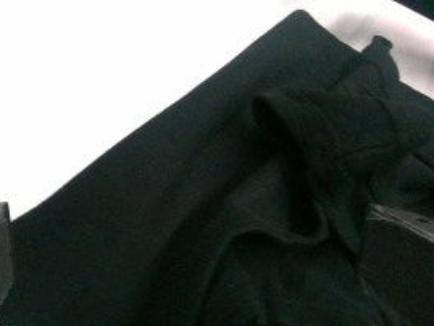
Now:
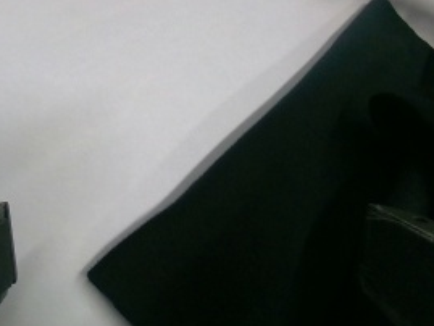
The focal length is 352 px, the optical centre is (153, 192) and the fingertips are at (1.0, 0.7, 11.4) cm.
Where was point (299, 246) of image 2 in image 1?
[164, 236]
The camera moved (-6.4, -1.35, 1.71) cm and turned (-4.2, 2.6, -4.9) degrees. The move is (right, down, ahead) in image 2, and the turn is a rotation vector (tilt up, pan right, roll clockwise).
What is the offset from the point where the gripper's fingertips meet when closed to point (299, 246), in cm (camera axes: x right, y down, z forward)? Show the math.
In image 1: (164, 236)
Lens distortion: small
Corrected for the turn = (164, 236) rotated by (4.2, -2.6, 4.9) degrees = (145, 210)
Parallax in x = 145 - 299 = -154 px
Pixels from centre = 145 - 153 = -8 px
Depth = (focal length × move right - pixels from centre × move ahead) / parallax = (352 × (-6.4) - (-8) × 1.71) / (-154) = (-2252.8 - (-13.68)) / (-154) = -2239.12 / (-154) = 14.5 cm
Right of the camera = (x - centre x) × depth / focal length = (299 - 153) × 14.5 / 352 = 6.0 cm
Down from the camera = (y - centre y) × depth / focal length = (246 - 192) × 14.5 / 352 = 2.2 cm
From the fingertips = (right, down, depth) - fingertips = (6.0, 2.2, 14.5) - (1.0, 0.7, 11.4) = (5.0, 1.5, 3.1) cm
Between the fingers? no
